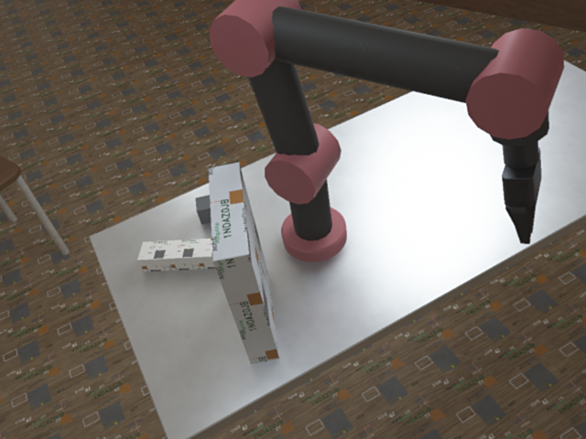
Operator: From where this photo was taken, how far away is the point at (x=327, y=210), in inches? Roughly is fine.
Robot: 42
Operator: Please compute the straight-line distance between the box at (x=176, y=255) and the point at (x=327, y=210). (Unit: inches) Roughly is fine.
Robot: 12
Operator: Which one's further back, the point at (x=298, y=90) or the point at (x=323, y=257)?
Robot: point at (x=323, y=257)
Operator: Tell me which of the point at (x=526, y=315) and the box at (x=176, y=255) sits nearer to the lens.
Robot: box at (x=176, y=255)
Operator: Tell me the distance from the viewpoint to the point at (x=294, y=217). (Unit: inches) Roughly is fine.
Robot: 42
